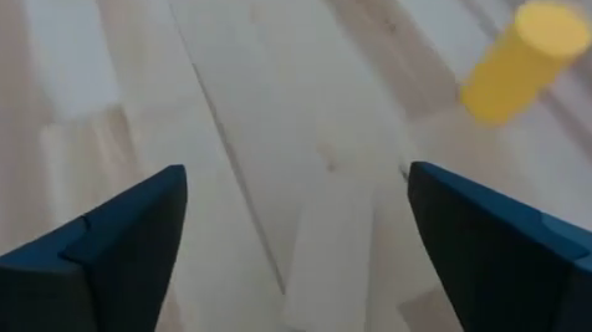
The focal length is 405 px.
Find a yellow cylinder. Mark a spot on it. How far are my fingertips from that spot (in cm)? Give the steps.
Where the fingertips would meet: at (297, 183), depth ≈ 11.0 cm
Yellow cylinder: at (524, 60), depth ≈ 16.7 cm
Ahead = object depth - fingertip depth = 16.7 - 11.0 = 5.7 cm
Right of the fingertips ≈ 10.0 cm
Down from the fingertips ≈ -4.1 cm
Distance = √(ahead² + right² + down²) = √(5.7² + 10.0² + (-4.1)²) = 12.2 cm
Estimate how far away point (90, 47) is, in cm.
24.4
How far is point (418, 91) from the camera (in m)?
0.22
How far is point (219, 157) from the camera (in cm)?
20.6
